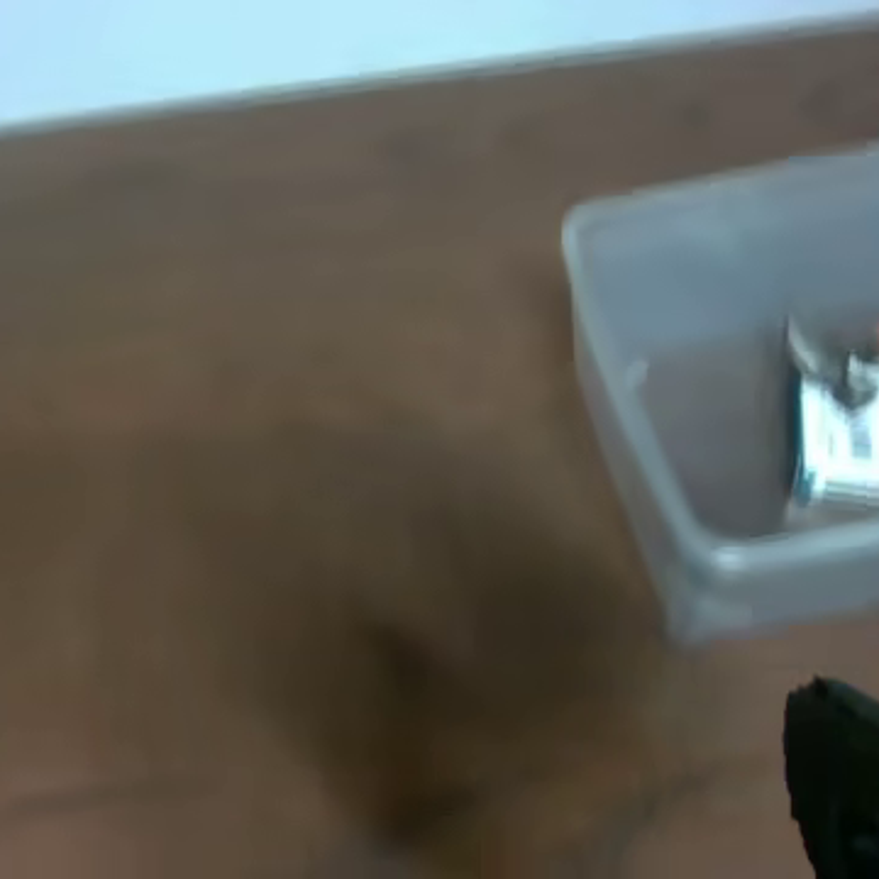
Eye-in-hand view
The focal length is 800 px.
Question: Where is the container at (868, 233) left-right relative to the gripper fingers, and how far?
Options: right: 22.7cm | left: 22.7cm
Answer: right: 22.7cm

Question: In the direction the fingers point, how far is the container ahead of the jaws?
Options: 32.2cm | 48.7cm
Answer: 32.2cm

